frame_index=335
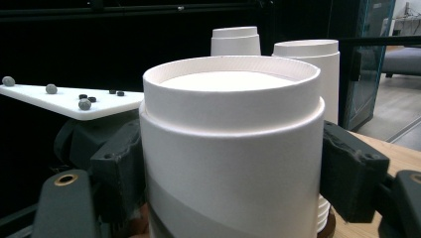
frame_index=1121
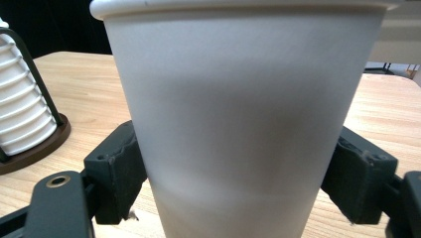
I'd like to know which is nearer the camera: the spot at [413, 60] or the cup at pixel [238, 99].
The cup at pixel [238, 99].
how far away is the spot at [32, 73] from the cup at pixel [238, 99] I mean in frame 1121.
Roughly 26.5 cm.
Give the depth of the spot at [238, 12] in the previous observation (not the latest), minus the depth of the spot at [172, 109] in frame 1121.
126.1 cm.
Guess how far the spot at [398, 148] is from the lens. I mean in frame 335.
Roughly 42.7 cm.
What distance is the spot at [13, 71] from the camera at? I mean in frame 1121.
Roughly 20.3 cm.
